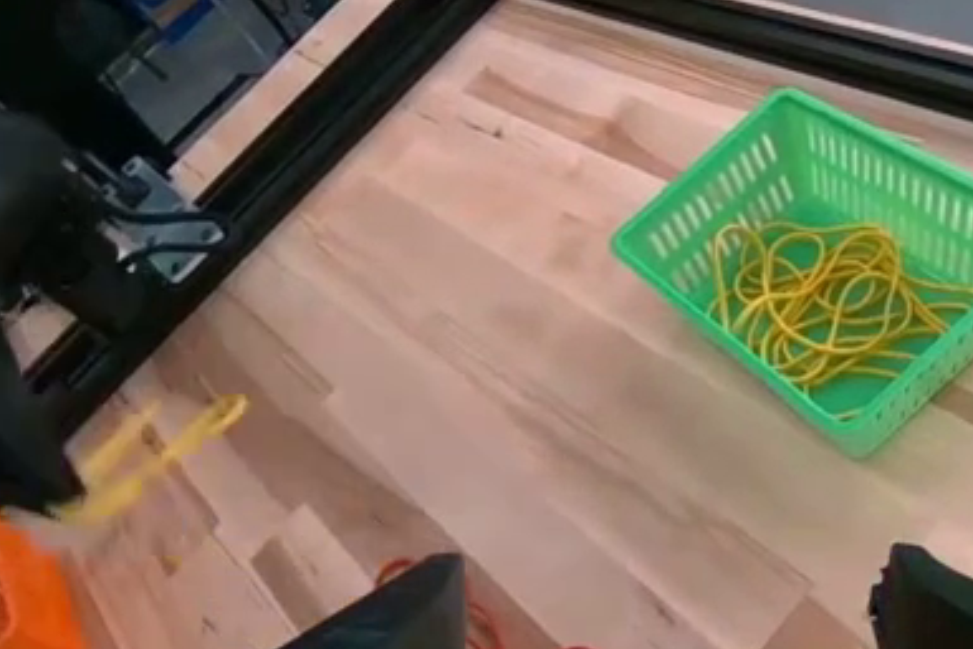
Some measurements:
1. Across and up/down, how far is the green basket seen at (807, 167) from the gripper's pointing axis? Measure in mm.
The in-plane displacement from the gripper axis to the green basket seen at (807, 167) amounts to 89 millimeters right and 43 millimeters up.
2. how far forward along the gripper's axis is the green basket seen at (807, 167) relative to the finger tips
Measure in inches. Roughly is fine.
Roughly 13 inches ahead of the tips.
